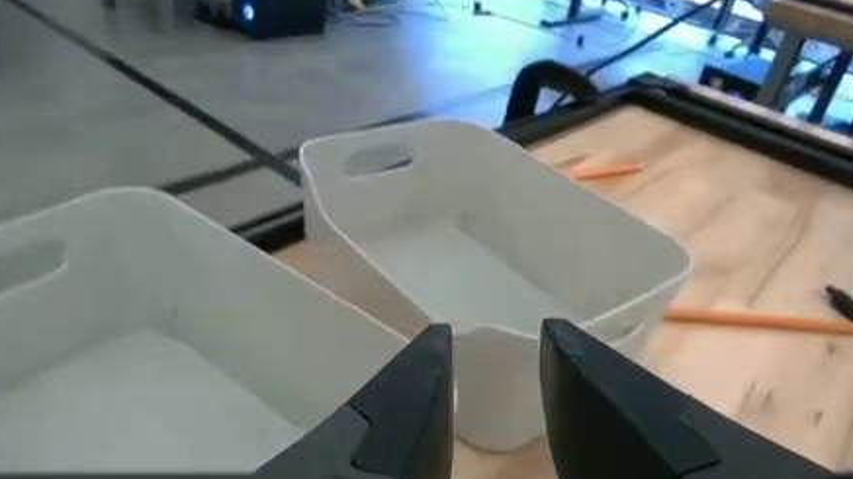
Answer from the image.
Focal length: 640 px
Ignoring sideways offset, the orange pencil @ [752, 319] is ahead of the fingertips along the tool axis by 28 cm.
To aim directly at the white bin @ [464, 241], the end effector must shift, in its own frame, down.
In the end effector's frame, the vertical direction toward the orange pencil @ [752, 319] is down.
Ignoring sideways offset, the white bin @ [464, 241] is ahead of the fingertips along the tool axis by 33 cm.
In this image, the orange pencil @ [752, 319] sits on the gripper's right.
